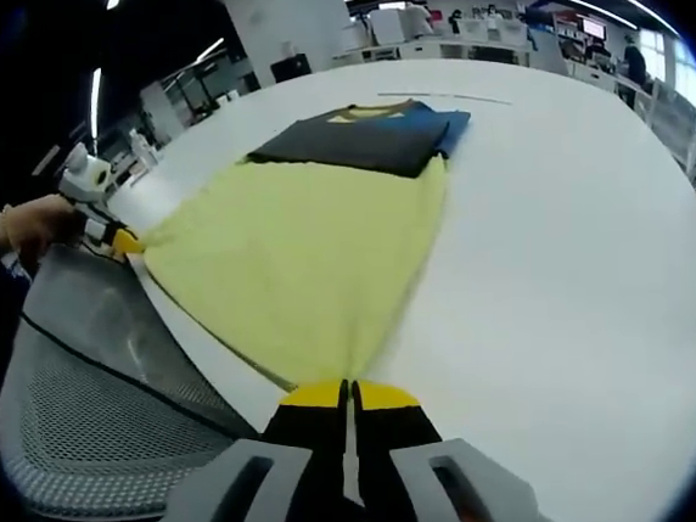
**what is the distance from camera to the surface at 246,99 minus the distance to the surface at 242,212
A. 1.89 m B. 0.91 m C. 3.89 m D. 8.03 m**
B.

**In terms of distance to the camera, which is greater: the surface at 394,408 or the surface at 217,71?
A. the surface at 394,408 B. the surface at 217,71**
B.

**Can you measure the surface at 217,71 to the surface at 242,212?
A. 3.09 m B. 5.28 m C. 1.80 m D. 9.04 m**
B.

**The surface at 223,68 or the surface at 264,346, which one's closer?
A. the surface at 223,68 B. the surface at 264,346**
B.

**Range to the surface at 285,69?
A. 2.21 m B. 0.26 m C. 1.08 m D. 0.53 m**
A.

